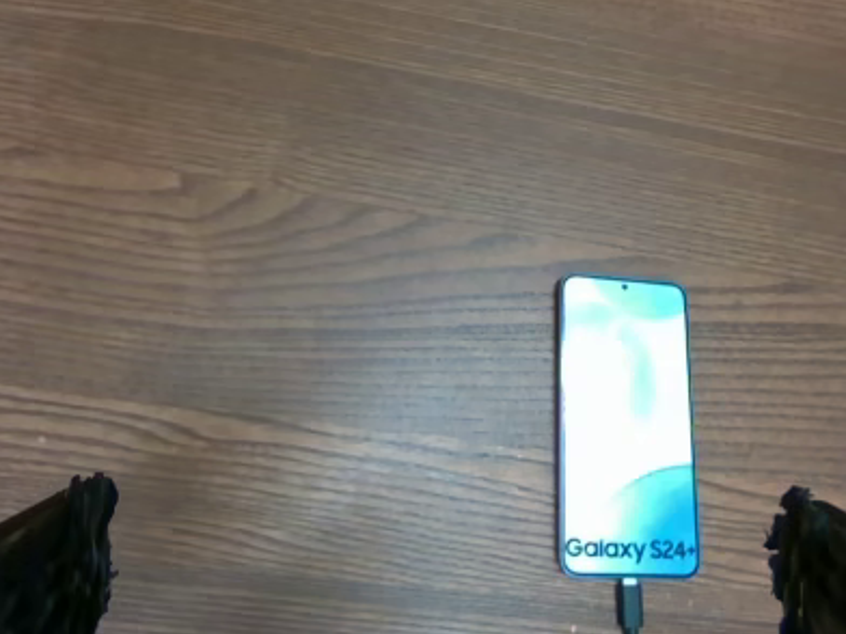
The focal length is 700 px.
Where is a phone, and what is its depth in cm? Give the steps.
Location: (629, 484)
Opposite edges: (626, 278), (630, 576)
Span in the image = sqrt((630 - 626)^2 + (576 - 278)^2) = 298 px
Physical span: about 15.6 cm
Distance = focal length * physical span / span in the image = 700 * 15.6 / 298 = 36.6 cm
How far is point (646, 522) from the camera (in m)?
0.361
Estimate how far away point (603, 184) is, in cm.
42.0
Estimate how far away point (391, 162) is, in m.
0.400
